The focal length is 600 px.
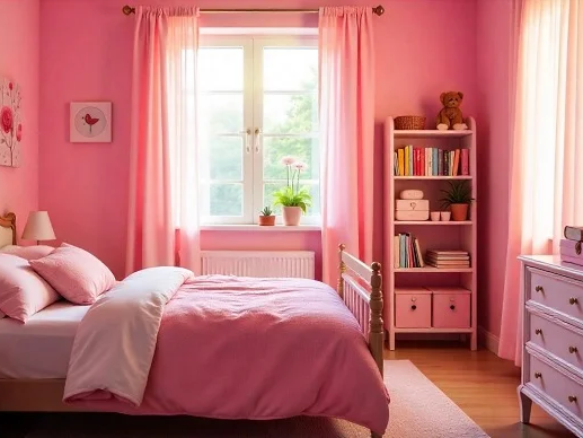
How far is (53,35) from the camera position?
475cm

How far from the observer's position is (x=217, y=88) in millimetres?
4966

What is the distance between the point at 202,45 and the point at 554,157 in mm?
2840

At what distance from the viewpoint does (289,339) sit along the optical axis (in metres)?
2.60

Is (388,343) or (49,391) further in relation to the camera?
(388,343)

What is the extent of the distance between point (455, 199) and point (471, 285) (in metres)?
0.67

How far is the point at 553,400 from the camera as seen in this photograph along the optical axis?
2.84 metres

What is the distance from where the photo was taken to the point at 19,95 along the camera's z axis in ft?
13.9

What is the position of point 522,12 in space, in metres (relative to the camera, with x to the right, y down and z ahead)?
(1.51, -1.35, 3.98)

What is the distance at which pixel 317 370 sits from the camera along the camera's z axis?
2.56 meters

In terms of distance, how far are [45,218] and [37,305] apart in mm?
1337

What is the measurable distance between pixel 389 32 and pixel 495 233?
1.82m

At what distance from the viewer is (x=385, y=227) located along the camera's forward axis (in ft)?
15.9

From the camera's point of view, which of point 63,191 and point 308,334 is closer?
point 308,334

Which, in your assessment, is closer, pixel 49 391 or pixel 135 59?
pixel 49 391

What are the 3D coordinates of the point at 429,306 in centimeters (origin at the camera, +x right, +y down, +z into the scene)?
(106, 68, 467)

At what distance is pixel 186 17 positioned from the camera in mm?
4642

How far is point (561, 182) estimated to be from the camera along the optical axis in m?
3.67

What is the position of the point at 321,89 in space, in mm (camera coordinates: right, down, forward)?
(238, -1020, 4727)

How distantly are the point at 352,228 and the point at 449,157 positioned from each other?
0.93 meters

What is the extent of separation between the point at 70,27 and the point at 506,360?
167 inches
